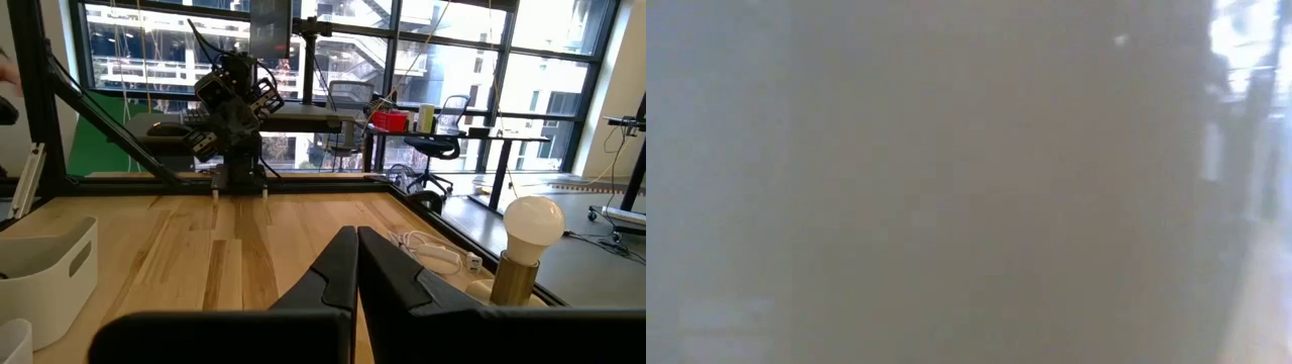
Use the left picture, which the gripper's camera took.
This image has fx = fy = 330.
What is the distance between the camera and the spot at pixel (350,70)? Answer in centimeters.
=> 386.7
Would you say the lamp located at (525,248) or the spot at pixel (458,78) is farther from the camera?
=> spot at pixel (458,78)
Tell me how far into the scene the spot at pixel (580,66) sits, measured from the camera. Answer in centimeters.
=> 465.9
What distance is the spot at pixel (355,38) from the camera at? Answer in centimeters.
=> 377.9
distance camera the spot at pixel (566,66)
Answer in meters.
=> 4.607
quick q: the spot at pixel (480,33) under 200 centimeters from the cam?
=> no
